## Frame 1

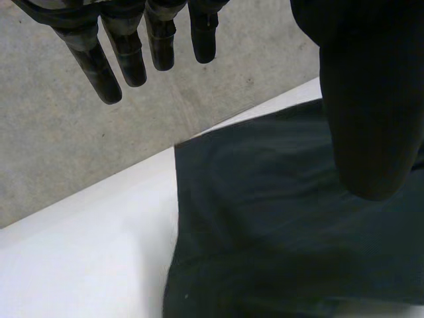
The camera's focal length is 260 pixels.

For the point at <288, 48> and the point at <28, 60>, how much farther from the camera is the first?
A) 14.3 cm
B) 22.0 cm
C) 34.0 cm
B
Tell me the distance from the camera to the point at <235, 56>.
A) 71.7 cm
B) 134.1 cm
A
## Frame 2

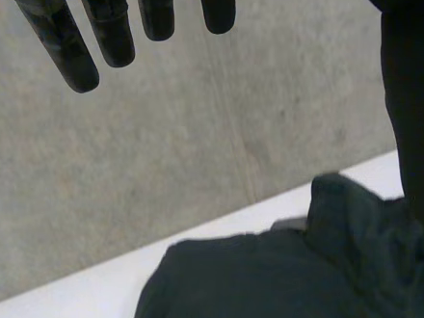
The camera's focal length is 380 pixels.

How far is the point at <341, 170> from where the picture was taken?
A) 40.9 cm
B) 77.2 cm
B
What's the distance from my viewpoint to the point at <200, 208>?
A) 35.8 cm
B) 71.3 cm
B
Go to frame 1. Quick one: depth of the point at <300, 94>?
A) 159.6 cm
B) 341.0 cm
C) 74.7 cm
C
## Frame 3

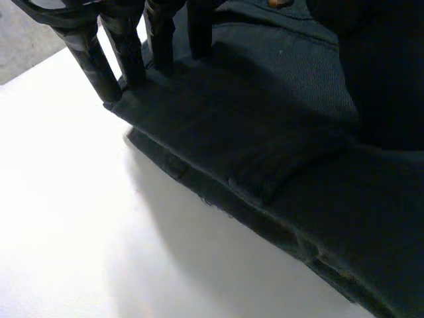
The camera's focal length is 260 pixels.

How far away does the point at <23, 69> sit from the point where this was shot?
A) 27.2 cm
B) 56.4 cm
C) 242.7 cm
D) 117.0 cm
B
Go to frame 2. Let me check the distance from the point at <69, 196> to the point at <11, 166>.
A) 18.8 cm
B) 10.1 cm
B
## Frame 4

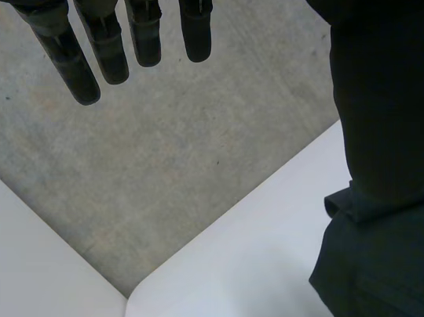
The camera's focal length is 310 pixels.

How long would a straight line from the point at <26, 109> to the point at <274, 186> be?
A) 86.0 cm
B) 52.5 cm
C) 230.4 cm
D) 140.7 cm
B
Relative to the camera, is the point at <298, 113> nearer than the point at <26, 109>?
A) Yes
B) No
B
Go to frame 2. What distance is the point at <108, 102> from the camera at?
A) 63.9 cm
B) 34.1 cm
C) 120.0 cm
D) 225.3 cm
A
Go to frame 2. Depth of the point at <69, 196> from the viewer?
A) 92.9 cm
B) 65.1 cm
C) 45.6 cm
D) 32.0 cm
B
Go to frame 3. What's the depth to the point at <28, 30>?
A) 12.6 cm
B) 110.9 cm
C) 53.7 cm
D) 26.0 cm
C
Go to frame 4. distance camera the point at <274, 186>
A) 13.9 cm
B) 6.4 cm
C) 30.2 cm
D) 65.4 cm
D
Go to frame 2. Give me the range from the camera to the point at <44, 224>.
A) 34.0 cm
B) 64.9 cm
B
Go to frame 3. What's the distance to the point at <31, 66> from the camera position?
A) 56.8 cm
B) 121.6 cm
A
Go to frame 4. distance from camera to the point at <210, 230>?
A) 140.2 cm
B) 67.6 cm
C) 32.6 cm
B
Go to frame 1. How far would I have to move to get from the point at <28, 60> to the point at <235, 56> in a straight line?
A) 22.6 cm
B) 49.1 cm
B
